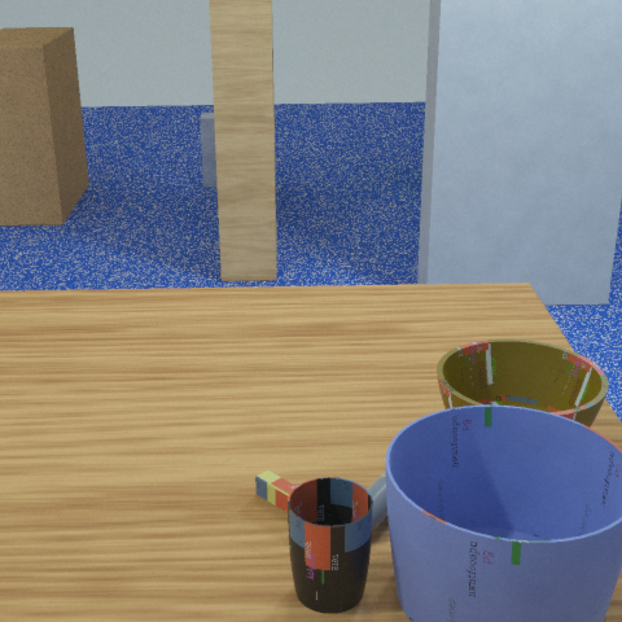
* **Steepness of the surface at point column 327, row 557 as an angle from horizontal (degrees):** 88
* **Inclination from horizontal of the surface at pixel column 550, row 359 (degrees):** 77
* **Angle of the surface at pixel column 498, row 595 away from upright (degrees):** 5
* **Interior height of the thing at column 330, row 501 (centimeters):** 5.7
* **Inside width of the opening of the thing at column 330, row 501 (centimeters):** 4.6
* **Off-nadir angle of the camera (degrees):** 67
